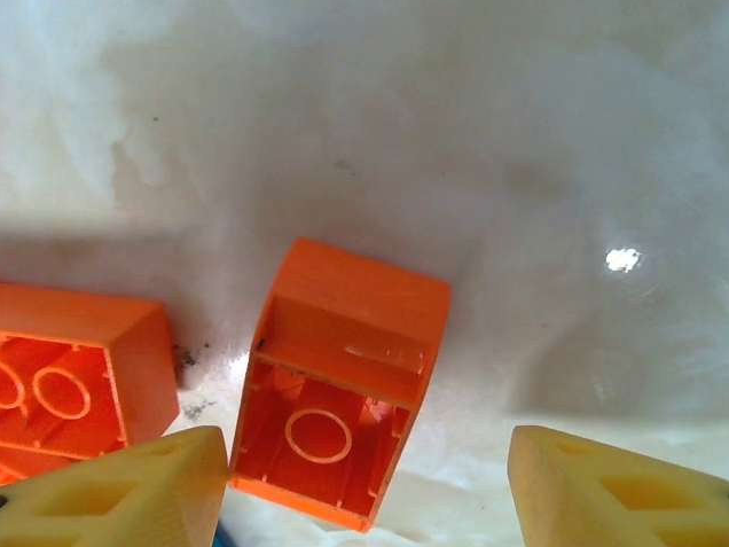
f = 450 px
**Is the camera closer to pixel (165, 341) than to pixel (383, 92)?**
No.

**What's the as-the-crow-flies distance from pixel (491, 140) to pixel (350, 93)? Roughly is fine.**
About 3 centimetres.

**From this vantage point, how far off is pixel (711, 31)? Roughly is fine.**
About 7 centimetres.

**Find the depth of pixel (622, 356). Roughly is fine.**
About 9 centimetres.

**How far into the scene is pixel (491, 140), counting from the camera? Roughly is fine.**
About 8 centimetres.

